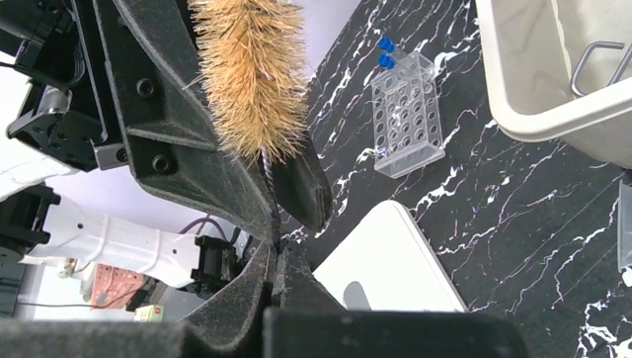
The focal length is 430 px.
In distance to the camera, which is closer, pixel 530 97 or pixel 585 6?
pixel 530 97

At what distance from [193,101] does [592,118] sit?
206 mm

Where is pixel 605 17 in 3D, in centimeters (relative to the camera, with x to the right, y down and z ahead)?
(25.2, -14.0, 38.4)

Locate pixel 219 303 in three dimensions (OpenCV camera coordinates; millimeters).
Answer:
(-20, 26, 87)

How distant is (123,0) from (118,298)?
3.834 ft

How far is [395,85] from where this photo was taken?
52.9cm

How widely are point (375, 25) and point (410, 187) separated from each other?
29.3cm

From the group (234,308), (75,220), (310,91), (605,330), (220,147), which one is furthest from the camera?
(310,91)

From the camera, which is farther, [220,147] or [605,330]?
[605,330]

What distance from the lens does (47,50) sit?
0.768 feet

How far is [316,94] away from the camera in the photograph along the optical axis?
29.17 inches

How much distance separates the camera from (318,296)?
0.295ft

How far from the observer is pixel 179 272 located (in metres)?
0.557

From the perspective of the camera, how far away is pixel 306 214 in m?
0.134

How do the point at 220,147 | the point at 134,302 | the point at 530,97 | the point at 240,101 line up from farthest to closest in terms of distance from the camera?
the point at 134,302 > the point at 530,97 > the point at 220,147 > the point at 240,101

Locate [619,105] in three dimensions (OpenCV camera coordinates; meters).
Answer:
(0.151, -0.036, 0.218)

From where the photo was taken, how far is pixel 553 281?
35.0 cm

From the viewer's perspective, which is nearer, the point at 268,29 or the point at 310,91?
the point at 268,29

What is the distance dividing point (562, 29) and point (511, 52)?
0.395 feet

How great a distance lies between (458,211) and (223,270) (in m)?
0.330

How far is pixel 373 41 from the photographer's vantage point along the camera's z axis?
65.7cm

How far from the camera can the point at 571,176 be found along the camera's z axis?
36.6cm

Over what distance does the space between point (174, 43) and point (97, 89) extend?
5.3cm
